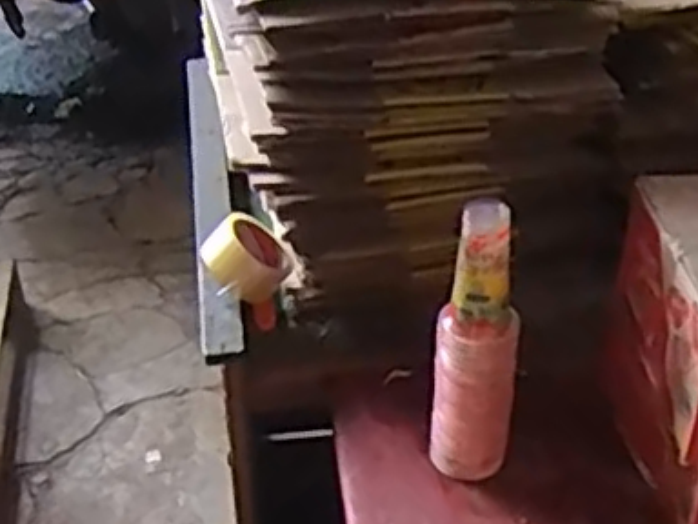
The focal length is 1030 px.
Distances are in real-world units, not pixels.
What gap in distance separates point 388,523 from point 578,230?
37.5cm

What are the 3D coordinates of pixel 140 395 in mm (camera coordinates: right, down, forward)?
(-425, 272, 2072)

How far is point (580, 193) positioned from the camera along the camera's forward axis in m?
1.105

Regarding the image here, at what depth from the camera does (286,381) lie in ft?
3.830

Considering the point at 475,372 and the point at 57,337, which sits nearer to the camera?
the point at 475,372

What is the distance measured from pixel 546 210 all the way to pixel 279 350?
0.324 metres

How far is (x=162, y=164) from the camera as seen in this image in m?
2.891

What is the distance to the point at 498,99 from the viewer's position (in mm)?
1073

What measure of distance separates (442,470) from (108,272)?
1.614 metres

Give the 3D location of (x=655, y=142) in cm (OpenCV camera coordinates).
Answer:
(31.0, -12.0, 109.0)

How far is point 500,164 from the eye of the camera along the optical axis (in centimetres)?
109.5

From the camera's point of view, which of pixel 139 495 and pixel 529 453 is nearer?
pixel 529 453

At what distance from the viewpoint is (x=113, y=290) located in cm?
236.9

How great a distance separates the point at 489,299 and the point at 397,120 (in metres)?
0.237

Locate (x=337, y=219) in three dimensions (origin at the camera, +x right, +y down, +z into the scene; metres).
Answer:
(-0.013, -0.045, 1.094)

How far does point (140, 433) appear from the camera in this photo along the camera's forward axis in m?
2.008

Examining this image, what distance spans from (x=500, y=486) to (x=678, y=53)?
0.465 meters

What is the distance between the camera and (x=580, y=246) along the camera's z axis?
3.673 ft

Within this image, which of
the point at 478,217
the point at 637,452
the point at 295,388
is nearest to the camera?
the point at 478,217

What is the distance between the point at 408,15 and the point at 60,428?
1.331m

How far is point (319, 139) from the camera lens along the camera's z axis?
1049 millimetres

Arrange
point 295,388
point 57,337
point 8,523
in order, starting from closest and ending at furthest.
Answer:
point 295,388, point 8,523, point 57,337
